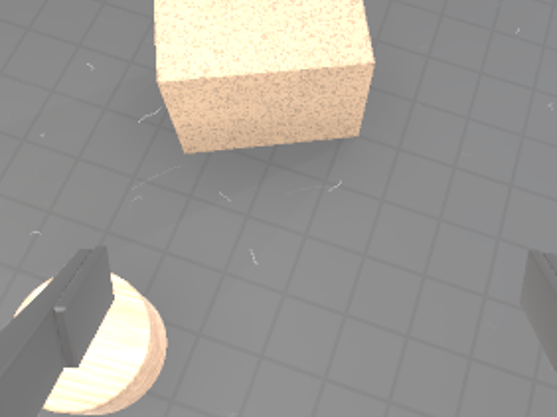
Query: Between the box at x=261, y=52 and the surface at x=0, y=166, what's the distance?
Result: 126 mm
Query: Between the surface at x=348, y=384 and the cylinder at x=113, y=356, what's the distance?
Result: 85 mm
Query: Between the surface at x=0, y=323 and the surface at x=445, y=176, what's the distance?
Result: 186 mm
Query: Between the surface at x=143, y=127 and the surface at x=477, y=115, what's the distance?
Result: 147 mm
